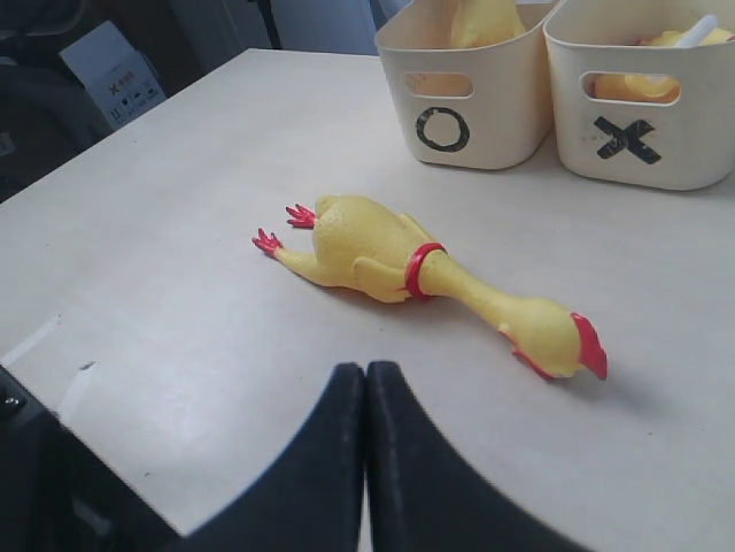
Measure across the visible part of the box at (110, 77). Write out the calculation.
True size ≈ 20.2 cm
Edge pixels: (88, 93), (141, 55)
Size in pixels = sqrt((141 - 88)^2 + (93 - 55)^2) = 65 px
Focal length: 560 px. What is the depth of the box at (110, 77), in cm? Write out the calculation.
Distance from the camera = focal length * true size / size in pixels = 560 * 20.2 / 65 = 174.0 cm
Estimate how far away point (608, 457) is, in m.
0.356
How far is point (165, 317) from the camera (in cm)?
57.2
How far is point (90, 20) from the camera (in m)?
1.640
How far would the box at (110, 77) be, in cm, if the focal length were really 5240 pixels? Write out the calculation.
Distance from the camera = focal length * true size / size in pixels = 5240 * 20.2 / 65 = 1628.4 cm
